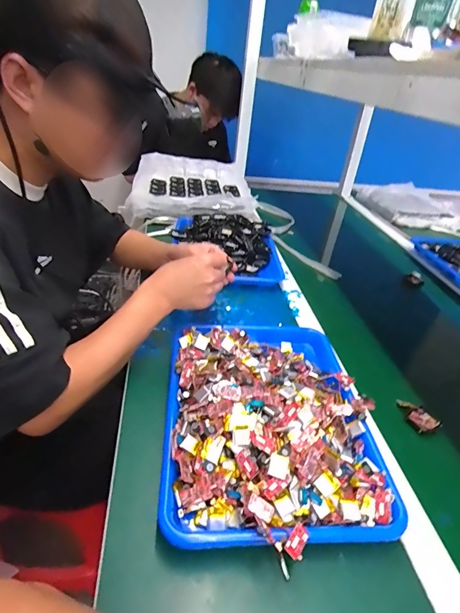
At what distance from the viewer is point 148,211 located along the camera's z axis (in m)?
0.974

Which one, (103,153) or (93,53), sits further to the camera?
(103,153)

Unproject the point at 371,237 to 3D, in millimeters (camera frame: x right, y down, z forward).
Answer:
(499, -243, 1297)

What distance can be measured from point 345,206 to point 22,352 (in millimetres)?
1251

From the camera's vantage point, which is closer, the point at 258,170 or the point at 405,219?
the point at 405,219

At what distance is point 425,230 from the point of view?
115.8 centimetres

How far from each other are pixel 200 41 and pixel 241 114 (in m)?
0.525

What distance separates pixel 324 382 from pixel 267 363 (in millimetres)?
82

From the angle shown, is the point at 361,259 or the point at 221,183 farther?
the point at 361,259

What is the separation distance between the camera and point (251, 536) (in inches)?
13.23

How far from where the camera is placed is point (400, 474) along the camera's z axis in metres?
0.437

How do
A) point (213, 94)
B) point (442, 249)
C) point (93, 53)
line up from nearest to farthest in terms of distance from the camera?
point (93, 53) < point (442, 249) < point (213, 94)

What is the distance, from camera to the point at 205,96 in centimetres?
133.1

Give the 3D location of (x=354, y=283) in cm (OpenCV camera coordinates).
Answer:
(46.7, -8.6, 137.9)

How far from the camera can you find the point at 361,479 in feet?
1.286

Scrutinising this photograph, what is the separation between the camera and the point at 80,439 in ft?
1.992

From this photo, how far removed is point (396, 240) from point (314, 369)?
69.2 centimetres

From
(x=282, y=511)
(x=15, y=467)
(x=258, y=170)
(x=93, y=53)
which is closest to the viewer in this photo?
(x=282, y=511)

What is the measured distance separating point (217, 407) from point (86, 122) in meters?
0.368

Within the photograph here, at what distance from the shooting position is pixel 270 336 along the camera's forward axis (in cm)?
60.8

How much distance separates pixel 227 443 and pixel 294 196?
136.5cm

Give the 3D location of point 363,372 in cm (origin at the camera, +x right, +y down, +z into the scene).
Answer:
(27.7, 13.8, 76.2)

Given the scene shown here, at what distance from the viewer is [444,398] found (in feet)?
2.652
